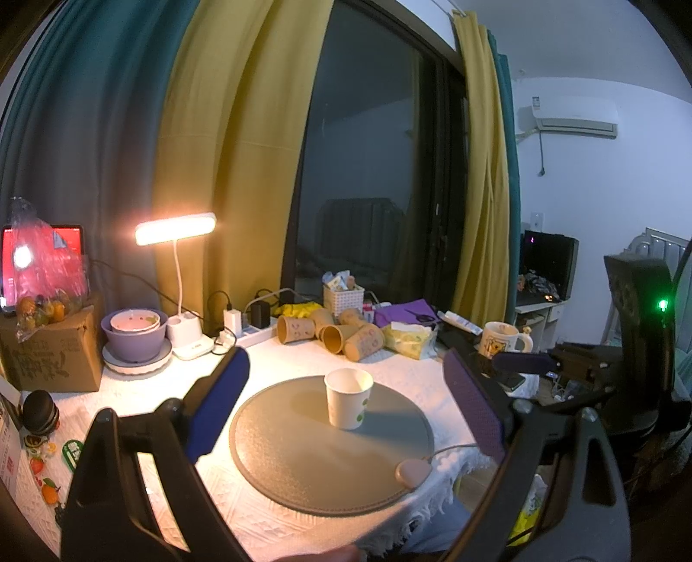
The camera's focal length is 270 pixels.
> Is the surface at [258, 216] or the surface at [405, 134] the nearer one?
The surface at [258, 216]
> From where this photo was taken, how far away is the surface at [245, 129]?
524 millimetres
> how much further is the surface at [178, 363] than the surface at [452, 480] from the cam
195 millimetres
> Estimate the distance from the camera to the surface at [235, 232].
598 millimetres
